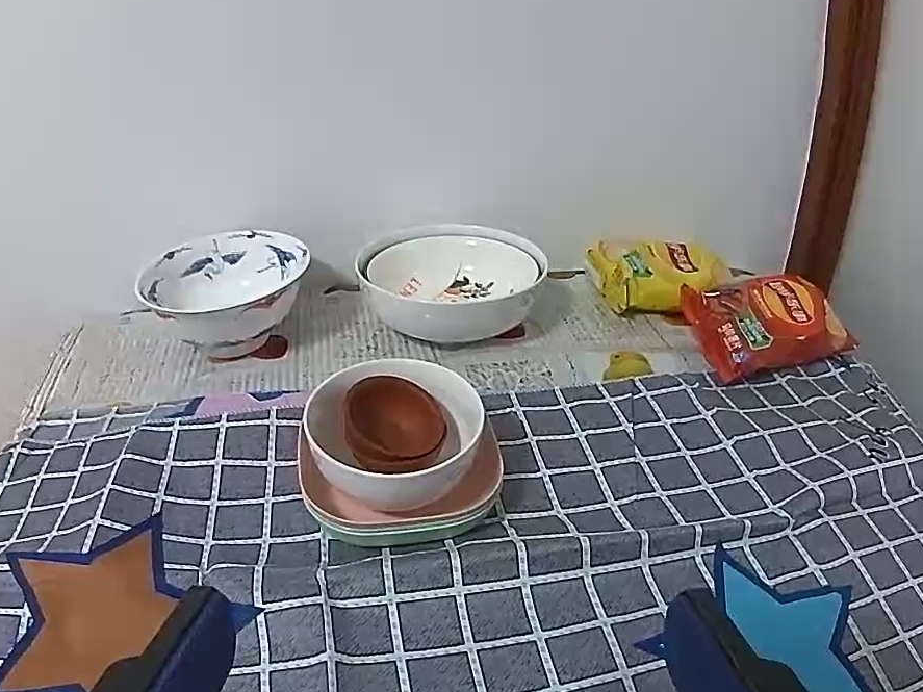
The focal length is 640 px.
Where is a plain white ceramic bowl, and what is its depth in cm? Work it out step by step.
Pixel: (324, 413)
Edge pixels: (304, 434), (481, 434)
Size in pixels = 481 - 304 = 177 px
Real size ≈ 12.1 cm
Depth = focal length × real size / size in pixels = 640 × 12.1 / 177 = 43.8 cm
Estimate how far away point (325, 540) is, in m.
0.437
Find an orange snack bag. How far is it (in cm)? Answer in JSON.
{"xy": [758, 325], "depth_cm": 58.4}
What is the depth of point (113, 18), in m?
0.500
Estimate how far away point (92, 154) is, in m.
0.583
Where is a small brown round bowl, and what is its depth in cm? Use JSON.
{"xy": [393, 423], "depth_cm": 45.5}
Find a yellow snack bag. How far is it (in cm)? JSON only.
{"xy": [630, 273], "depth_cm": 66.0}
